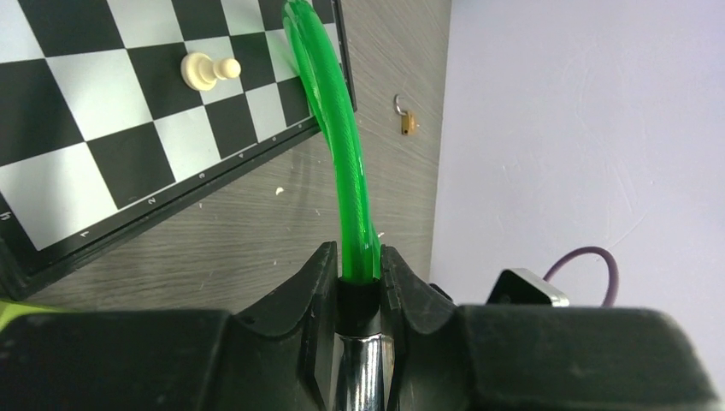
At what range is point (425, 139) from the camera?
687mm

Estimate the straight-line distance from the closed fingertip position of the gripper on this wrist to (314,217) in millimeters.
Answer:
230

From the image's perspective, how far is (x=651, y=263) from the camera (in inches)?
25.56

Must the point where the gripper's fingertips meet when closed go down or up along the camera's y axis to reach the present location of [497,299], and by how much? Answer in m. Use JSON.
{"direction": "down", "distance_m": 0.048}

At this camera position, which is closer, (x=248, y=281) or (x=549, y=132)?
(x=248, y=281)

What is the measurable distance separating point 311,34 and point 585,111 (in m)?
0.73

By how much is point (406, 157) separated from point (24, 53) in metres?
0.50

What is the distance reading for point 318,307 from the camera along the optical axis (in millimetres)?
82

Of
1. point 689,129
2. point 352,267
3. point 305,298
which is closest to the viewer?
point 305,298

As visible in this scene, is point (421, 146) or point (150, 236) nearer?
point (150, 236)

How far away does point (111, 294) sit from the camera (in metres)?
0.20

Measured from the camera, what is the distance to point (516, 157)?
0.75 m

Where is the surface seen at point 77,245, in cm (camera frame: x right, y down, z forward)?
(-12.9, 1.8, 16.5)

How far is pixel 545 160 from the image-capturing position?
72.6 cm

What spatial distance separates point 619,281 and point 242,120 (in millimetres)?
716

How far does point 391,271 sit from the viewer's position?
107 mm

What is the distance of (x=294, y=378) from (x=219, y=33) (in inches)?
9.02

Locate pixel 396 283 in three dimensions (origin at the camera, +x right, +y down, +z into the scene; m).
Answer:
(0.009, 0.020, 0.098)

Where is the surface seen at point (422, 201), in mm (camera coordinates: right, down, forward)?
(113, -9, 698)

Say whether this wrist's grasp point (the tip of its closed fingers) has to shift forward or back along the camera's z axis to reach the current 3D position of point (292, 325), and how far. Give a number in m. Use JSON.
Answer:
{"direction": "back", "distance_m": 0.083}

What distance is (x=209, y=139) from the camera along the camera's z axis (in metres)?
0.23

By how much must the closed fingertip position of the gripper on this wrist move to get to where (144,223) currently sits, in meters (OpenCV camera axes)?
(-0.111, -0.009, 0.043)

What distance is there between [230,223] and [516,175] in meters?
0.63

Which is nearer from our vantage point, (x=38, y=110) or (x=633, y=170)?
(x=38, y=110)

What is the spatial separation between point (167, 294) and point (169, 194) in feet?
0.23

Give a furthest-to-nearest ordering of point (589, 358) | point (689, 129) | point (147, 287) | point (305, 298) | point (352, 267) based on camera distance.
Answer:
point (689, 129) → point (147, 287) → point (352, 267) → point (305, 298) → point (589, 358)

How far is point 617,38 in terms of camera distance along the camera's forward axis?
68.9 centimetres
